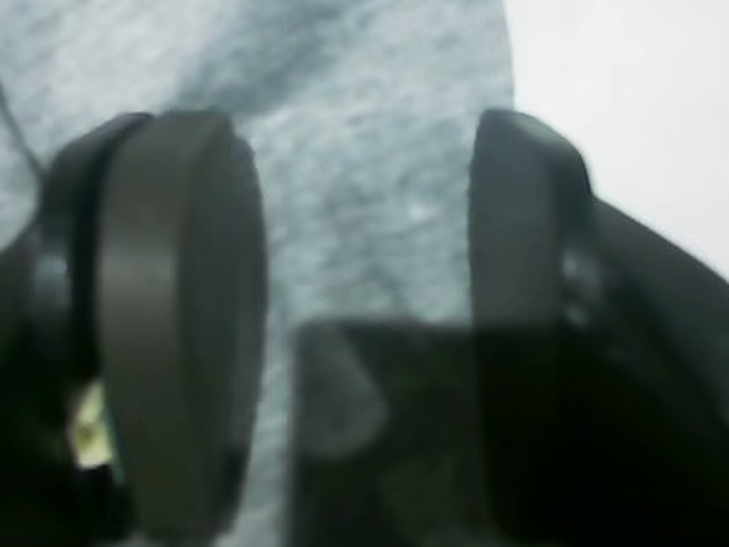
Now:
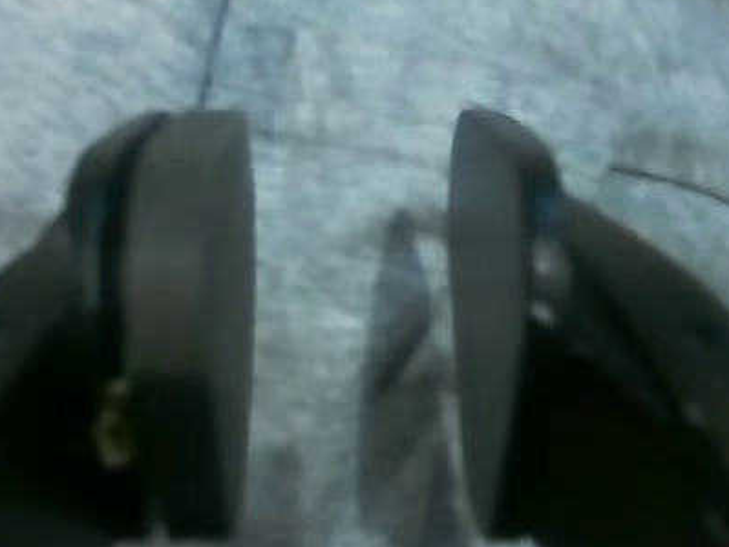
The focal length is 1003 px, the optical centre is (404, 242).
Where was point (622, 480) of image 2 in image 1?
on the gripper
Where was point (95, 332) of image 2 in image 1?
on the gripper
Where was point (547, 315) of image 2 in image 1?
on the gripper
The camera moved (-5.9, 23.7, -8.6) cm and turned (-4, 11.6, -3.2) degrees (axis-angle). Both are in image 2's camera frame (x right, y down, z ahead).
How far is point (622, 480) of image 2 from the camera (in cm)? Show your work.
In image 1: it moves with the camera, so can't triangulate
Depth ≈ 7.9 cm
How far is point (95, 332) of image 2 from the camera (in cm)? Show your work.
In image 1: it moves with the camera, so can't triangulate
Depth ≈ 8.9 cm
